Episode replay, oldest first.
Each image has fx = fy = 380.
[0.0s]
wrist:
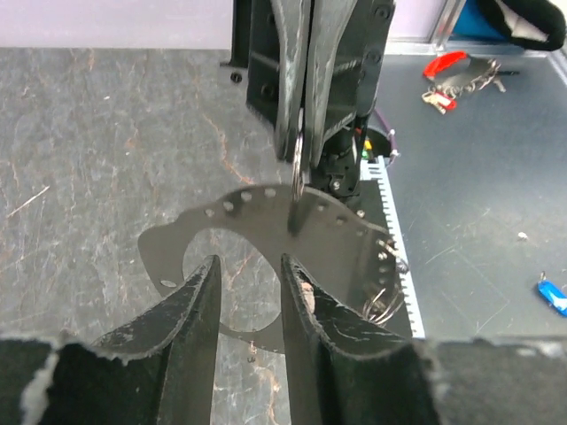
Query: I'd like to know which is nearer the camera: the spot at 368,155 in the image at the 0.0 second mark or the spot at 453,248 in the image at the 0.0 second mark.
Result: the spot at 453,248 in the image at the 0.0 second mark
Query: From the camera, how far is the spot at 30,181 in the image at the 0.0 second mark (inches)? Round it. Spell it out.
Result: twenty-one inches
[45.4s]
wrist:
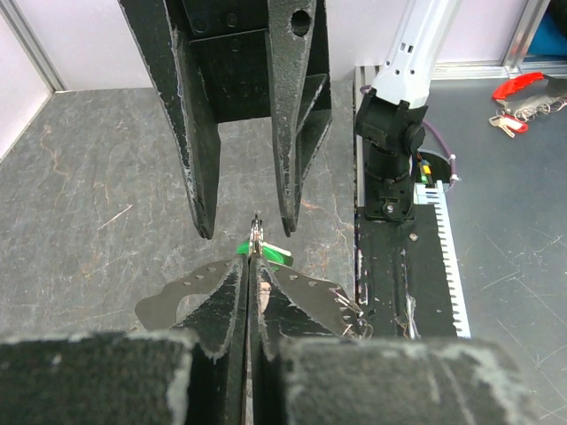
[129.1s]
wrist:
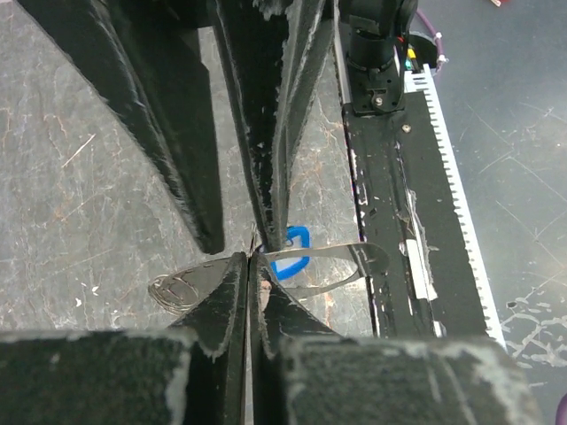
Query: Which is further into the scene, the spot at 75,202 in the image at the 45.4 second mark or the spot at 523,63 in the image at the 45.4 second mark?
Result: the spot at 523,63 in the image at the 45.4 second mark
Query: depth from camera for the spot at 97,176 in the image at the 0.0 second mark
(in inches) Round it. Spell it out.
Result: twenty-two inches
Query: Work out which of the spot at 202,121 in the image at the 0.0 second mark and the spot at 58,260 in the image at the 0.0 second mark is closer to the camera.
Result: the spot at 58,260 in the image at the 0.0 second mark
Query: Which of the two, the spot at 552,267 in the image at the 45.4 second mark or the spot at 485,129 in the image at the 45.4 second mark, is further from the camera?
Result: the spot at 485,129 in the image at the 45.4 second mark
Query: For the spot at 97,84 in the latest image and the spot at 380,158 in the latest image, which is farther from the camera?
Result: the spot at 380,158 in the latest image
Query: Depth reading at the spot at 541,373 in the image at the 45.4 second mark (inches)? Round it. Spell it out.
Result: seventeen inches
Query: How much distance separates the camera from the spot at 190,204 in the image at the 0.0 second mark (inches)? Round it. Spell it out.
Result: twenty-one inches
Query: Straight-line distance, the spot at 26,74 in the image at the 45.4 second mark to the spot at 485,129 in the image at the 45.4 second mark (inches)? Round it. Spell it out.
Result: thirty-eight inches
